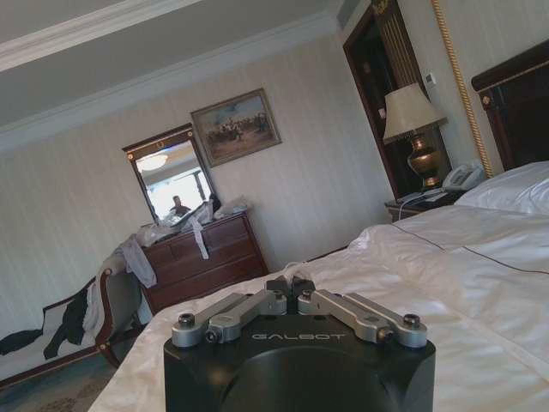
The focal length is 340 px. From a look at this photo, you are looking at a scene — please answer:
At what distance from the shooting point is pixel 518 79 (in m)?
1.623

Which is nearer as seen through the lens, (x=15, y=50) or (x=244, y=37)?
(x=15, y=50)

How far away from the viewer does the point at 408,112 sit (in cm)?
225.1

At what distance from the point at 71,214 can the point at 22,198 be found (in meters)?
0.529

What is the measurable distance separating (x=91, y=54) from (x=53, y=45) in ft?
0.922

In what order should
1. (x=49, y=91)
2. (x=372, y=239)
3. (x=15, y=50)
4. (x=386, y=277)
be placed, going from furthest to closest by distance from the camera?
(x=49, y=91) > (x=15, y=50) > (x=372, y=239) > (x=386, y=277)

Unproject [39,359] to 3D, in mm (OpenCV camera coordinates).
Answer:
(-1990, 1295, 2851)

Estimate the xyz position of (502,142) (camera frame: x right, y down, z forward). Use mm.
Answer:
(1278, -367, 1838)

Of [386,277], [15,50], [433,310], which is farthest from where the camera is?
[15,50]

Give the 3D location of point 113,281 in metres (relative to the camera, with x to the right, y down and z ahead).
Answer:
(-1.392, 0.651, 2.956)

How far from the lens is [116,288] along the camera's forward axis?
9.873 ft

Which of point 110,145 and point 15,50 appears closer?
point 15,50

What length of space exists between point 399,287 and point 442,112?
1799 mm

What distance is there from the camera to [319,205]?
3.695 meters

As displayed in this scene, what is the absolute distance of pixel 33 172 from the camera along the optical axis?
3497 millimetres

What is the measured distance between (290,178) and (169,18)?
1.861m

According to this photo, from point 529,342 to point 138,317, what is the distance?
12.179ft

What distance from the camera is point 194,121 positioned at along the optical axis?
3.545 m

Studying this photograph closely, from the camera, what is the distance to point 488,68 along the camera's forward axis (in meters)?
1.827

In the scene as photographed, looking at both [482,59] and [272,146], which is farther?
[272,146]

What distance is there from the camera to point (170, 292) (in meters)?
3.152

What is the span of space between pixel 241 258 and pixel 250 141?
1270mm

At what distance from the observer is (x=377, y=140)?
362.1cm
